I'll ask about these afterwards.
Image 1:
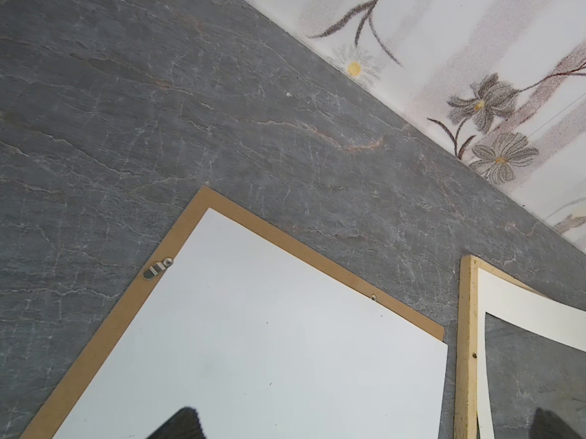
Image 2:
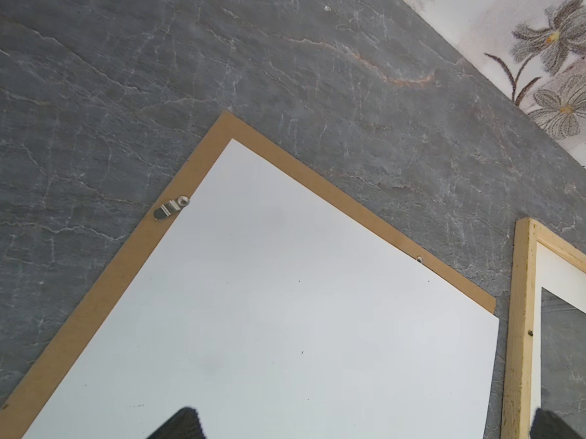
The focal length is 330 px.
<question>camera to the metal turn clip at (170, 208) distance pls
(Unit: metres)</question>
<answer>0.240m</answer>
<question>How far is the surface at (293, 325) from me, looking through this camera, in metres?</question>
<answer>0.241m</answer>
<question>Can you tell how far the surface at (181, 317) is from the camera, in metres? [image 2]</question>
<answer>0.224m</answer>
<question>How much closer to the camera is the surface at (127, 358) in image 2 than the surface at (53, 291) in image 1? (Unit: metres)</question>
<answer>0.061m</answer>
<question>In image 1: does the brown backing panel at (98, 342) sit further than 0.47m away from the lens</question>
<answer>no</answer>
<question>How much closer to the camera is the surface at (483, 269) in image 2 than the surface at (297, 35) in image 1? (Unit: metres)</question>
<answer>0.179m</answer>
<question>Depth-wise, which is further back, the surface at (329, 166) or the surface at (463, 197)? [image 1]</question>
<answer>the surface at (463, 197)</answer>
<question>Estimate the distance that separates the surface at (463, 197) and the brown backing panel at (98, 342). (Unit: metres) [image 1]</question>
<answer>0.464m</answer>
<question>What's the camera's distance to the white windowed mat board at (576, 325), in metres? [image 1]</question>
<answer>0.447m</answer>
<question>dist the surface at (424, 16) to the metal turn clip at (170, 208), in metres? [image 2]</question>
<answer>0.385m</answer>
